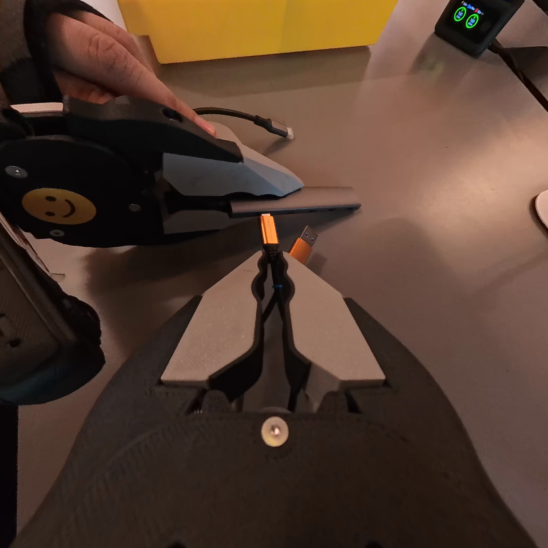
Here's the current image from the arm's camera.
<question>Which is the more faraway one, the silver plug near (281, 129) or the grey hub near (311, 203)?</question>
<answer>The silver plug.</answer>
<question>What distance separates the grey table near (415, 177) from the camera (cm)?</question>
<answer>23.2 centimeters.</answer>
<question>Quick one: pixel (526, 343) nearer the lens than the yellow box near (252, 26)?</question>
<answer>Yes.</answer>
